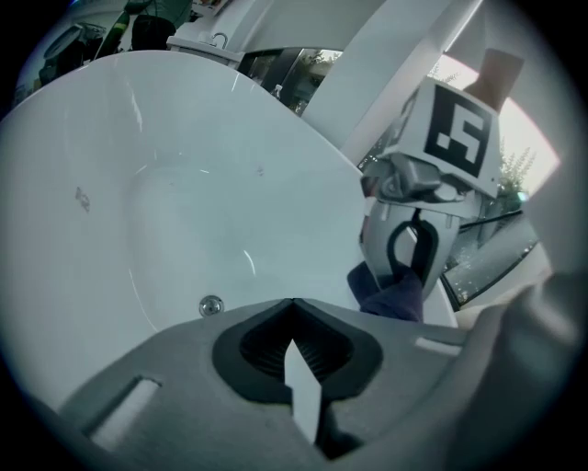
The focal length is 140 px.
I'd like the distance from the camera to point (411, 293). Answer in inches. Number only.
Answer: 3.5
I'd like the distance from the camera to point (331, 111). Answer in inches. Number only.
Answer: 12.9
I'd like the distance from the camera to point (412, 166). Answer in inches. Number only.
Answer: 2.8
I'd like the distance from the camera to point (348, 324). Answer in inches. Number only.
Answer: 2.6
